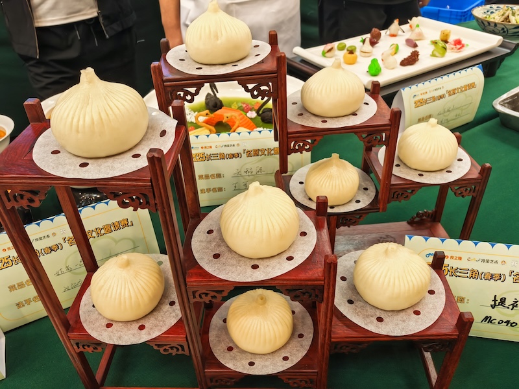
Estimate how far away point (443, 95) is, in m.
0.853
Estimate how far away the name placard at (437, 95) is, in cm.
88.2
